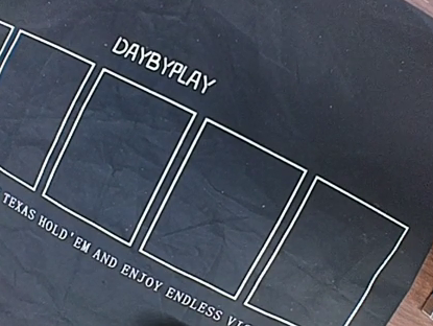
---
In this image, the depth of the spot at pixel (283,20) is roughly 22 cm.
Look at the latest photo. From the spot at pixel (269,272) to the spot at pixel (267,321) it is 4 cm.
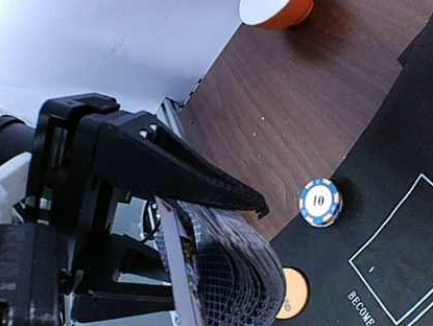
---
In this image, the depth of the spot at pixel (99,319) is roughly 15 cm.
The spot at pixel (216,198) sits 15 cm from the camera.
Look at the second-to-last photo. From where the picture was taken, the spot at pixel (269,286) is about 22 cm away.
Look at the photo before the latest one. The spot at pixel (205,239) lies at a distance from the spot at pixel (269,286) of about 5 cm.
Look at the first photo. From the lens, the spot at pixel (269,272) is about 22 cm away.
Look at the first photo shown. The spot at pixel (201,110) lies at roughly 22 cm from the camera.
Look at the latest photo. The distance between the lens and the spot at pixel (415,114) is 27 cm.
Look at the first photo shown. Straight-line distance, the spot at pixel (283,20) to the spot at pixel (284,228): 13 cm.
